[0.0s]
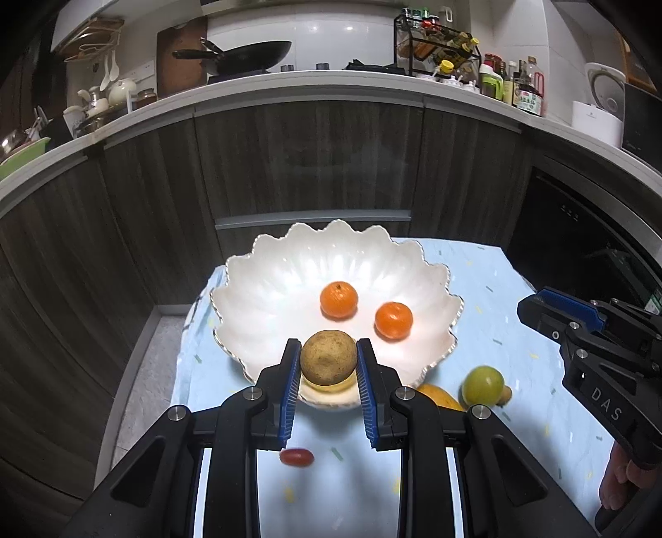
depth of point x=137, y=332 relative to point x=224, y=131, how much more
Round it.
23 cm
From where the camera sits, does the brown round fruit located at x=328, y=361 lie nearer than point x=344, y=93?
Yes
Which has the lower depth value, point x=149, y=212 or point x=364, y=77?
Point x=364, y=77
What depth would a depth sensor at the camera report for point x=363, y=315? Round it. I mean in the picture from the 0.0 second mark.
32 cm
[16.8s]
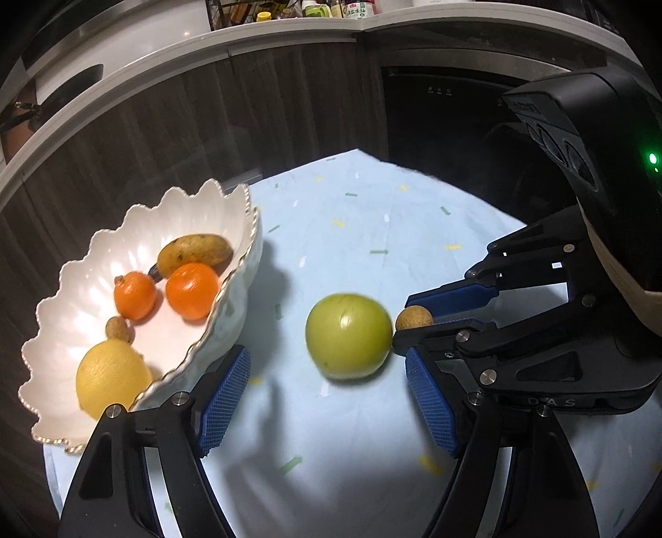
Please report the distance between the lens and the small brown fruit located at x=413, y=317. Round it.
14 cm
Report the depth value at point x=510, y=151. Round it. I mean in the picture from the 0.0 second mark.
56 cm
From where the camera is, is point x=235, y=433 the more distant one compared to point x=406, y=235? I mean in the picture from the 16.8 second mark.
No
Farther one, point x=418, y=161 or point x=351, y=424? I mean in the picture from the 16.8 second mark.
Point x=418, y=161
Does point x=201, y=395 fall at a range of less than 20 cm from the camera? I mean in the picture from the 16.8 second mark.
Yes
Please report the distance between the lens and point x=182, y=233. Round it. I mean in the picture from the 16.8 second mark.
25 cm
